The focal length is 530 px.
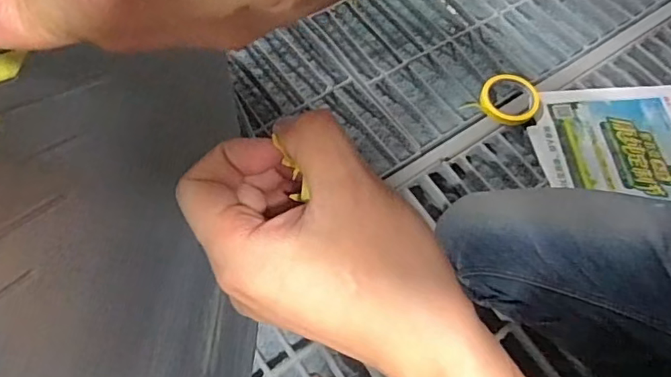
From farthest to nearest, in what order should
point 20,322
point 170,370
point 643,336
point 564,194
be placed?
point 564,194 > point 643,336 > point 170,370 > point 20,322

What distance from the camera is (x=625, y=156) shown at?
867 millimetres

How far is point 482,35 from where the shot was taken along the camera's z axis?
1.009 metres

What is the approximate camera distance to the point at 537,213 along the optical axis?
631 millimetres

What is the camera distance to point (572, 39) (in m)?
1.009

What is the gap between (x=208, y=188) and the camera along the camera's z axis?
203 mm

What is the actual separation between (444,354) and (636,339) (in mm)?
495

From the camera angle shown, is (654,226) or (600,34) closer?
(654,226)

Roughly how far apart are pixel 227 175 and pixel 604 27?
3.404 feet

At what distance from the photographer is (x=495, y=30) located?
3.352ft

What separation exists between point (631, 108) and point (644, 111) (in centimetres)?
2.2

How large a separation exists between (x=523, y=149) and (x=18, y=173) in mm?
833

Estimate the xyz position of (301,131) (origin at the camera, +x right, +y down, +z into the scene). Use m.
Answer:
(-0.012, -0.021, 0.195)

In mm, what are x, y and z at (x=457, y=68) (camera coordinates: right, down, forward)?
(224, -219, 972)

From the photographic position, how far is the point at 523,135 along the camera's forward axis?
898 mm

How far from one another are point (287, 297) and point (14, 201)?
94 mm

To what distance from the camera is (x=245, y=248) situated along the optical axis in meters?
0.185

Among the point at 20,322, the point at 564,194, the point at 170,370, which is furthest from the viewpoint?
the point at 564,194

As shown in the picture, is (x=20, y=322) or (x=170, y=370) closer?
(x=20, y=322)

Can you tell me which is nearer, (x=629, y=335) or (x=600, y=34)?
(x=629, y=335)

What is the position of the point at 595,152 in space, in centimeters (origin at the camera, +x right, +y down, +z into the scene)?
(42.5, -5.8, 86.7)

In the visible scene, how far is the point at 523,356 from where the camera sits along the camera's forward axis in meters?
0.749

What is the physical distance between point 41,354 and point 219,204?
0.250ft
